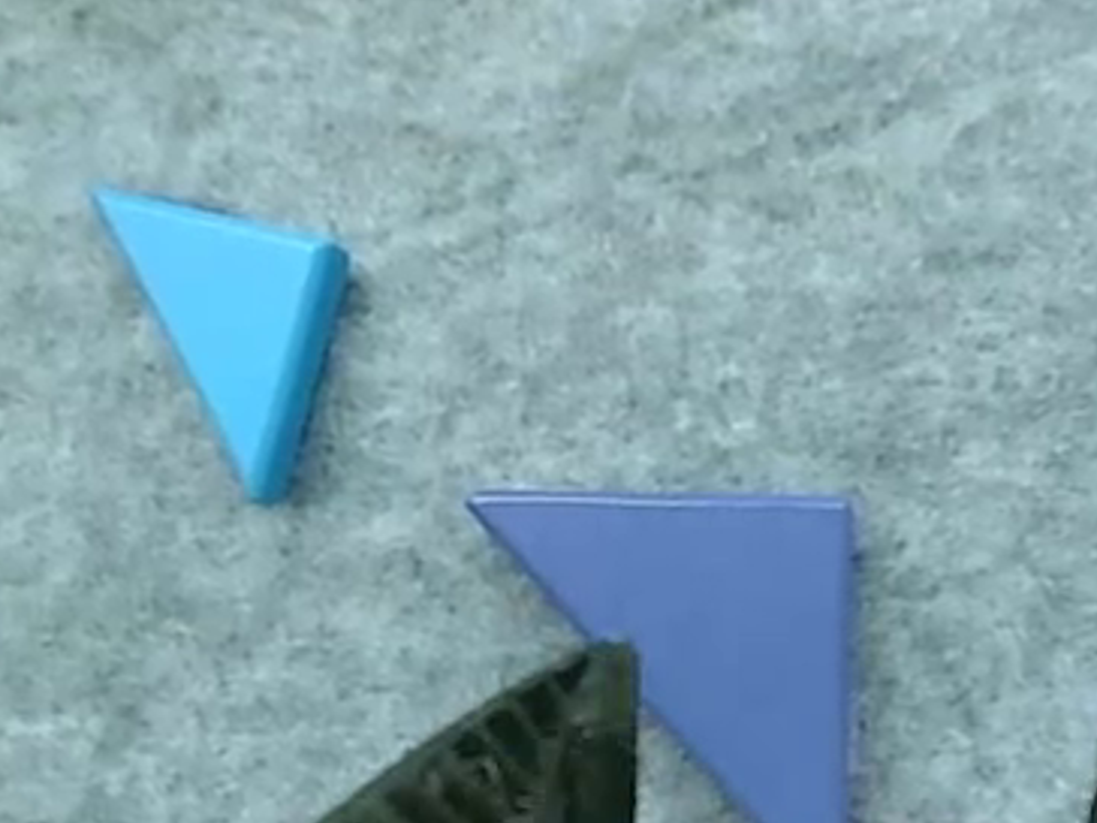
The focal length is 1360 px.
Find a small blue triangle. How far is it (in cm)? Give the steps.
Pixel: (245, 296)
Edge pixels: (175, 351), (348, 260)
Size in the image = √((348 − 175)² + (351 − 260)²) = 195 px
Real size ≈ 2.4 cm
Distance from the camera = focal length × real size / size in the image = 1360 × 2.4 / 195 = 16.7 cm
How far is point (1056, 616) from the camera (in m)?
0.17
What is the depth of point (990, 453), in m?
0.17
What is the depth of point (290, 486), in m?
0.18
